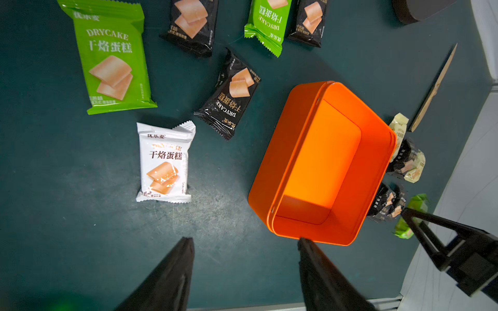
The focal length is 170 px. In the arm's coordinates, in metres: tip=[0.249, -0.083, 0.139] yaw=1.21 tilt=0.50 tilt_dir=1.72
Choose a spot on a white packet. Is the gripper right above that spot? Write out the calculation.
White packet: pixel (165, 144)
Where the gripper would land: (201, 172)
Error right in the image ~ -0.036 m
Error up in the image ~ 0.039 m
Image right, in the arm's axes = (cos(yaw), sin(yaw)) = (cos(1.21), sin(1.21)) = (0.353, 0.936)
Image up, in the arm's axes = (-sin(yaw), cos(yaw)) = (-0.936, 0.353)
Move = error right * image right + error up * image up = -0.036 * (0.353, 0.936) + 0.039 * (-0.936, 0.353) = (-0.049, -0.020) m
Target = tip + move = (0.249, -0.083) + (-0.049, -0.020) = (0.200, -0.103) m
Distance to move = sqrt((-0.049)**2 + (-0.020)**2) = 0.053 m
Lined up (within 0.02 m)? 0.053 >= 0.02, so no
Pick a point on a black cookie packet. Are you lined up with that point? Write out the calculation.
Black cookie packet: pixel (306, 34)
Where the gripper would land: (201, 172)
Error right in the image ~ 0.133 m
Error up in the image ~ 0.153 m
Image right, in the arm's axes = (cos(yaw), sin(yaw)) = (cos(1.21), sin(1.21)) = (0.353, 0.936)
Image up, in the arm's axes = (-sin(yaw), cos(yaw)) = (-0.936, 0.353)
Move = error right * image right + error up * image up = 0.133 * (0.353, 0.936) + 0.153 * (-0.936, 0.353) = (-0.096, 0.178) m
Target = tip + move = (0.249, -0.083) + (-0.096, 0.178) = (0.153, 0.095) m
Distance to move = sqrt((-0.096)**2 + 0.178**2) = 0.202 m
Lined up (within 0.02 m)? 0.202 >= 0.02, so no
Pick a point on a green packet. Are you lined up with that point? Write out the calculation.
Green packet: pixel (268, 14)
Where the gripper would land: (201, 172)
Error right in the image ~ 0.079 m
Error up in the image ~ 0.162 m
Image right, in the arm's axes = (cos(yaw), sin(yaw)) = (cos(1.21), sin(1.21)) = (0.353, 0.936)
Image up, in the arm's axes = (-sin(yaw), cos(yaw)) = (-0.936, 0.353)
Move = error right * image right + error up * image up = 0.079 * (0.353, 0.936) + 0.162 * (-0.936, 0.353) = (-0.124, 0.131) m
Target = tip + move = (0.249, -0.083) + (-0.124, 0.131) = (0.125, 0.048) m
Distance to move = sqrt((-0.124)**2 + 0.131**2) = 0.180 m
Lined up (within 0.02 m)? 0.180 >= 0.02, so no
